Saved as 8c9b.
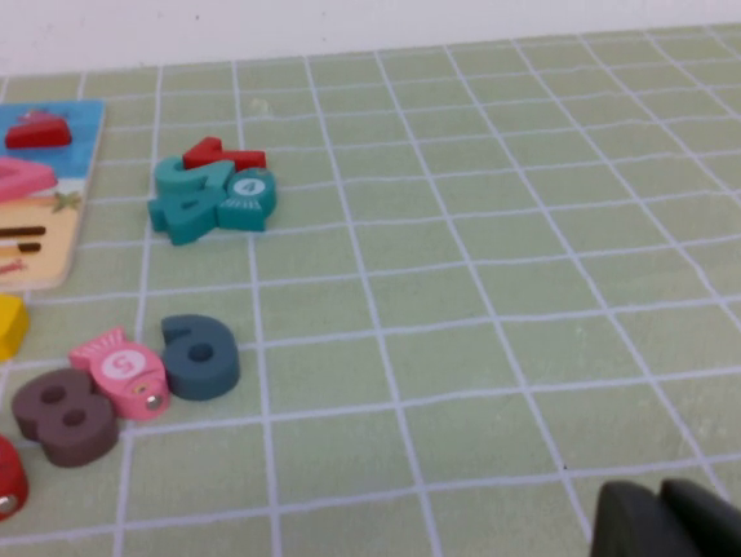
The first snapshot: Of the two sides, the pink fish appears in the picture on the left.
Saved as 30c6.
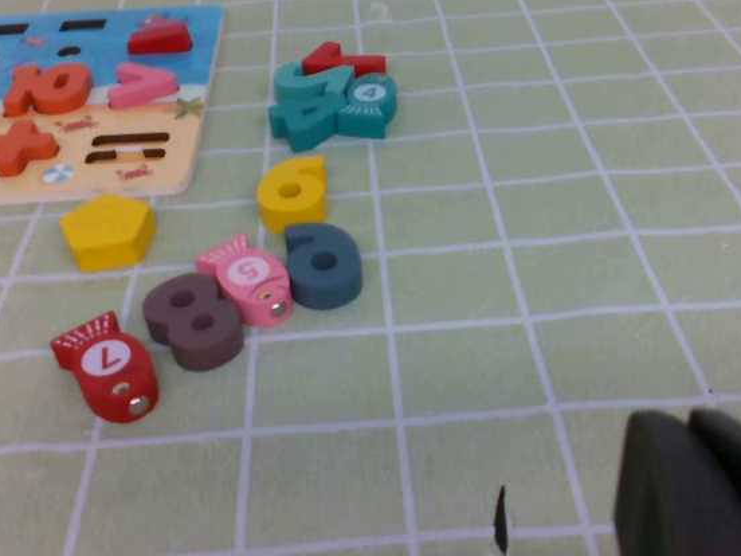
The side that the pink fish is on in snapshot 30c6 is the left.
